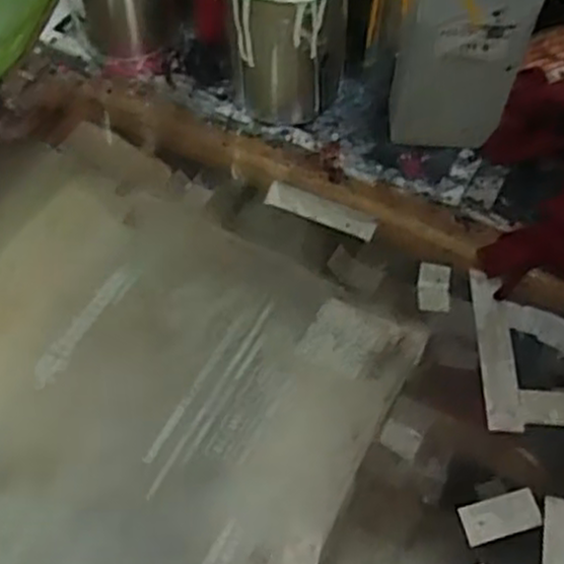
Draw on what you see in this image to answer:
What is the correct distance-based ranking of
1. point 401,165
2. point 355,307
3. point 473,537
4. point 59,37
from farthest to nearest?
1. point 59,37
2. point 401,165
3. point 355,307
4. point 473,537

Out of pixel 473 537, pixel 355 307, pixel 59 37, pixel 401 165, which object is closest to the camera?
pixel 473 537

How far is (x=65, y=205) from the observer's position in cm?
66.2

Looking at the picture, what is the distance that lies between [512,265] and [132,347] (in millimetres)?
318

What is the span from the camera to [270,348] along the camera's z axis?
2.049 ft

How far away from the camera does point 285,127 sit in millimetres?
738

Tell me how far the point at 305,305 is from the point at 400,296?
78mm

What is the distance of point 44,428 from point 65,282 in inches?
4.65

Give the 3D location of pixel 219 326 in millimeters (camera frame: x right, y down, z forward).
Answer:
(-50, 35, 636)

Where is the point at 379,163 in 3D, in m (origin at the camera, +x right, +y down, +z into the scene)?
(0.088, -0.107, 0.718)

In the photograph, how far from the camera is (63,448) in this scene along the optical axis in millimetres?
576

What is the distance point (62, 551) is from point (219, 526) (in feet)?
0.352

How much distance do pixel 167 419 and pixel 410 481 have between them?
18.1 centimetres

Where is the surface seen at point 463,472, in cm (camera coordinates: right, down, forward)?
(13.1, 13.7, 58.7)

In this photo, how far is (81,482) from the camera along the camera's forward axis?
56.8 centimetres

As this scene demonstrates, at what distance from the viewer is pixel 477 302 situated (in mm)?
651

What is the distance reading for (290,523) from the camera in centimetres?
56.7

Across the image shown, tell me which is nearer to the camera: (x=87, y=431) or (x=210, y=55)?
(x=87, y=431)

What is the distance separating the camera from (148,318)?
0.633 metres

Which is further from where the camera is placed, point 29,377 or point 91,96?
point 91,96

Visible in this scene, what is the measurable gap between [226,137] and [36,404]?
301mm

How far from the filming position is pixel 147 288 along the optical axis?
643 mm

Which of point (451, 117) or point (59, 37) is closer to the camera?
point (451, 117)
